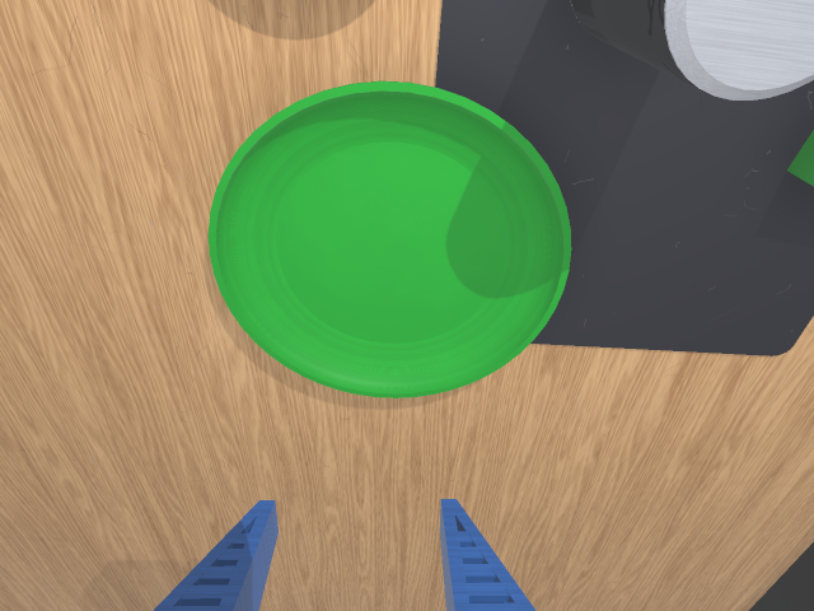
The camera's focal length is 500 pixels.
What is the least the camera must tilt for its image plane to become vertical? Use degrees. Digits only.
54
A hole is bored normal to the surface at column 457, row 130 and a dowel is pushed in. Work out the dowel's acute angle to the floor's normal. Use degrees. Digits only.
24
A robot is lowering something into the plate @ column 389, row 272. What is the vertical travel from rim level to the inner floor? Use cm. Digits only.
2
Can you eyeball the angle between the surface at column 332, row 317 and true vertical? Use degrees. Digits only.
90
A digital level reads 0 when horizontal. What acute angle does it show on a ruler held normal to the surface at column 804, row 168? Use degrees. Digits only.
0
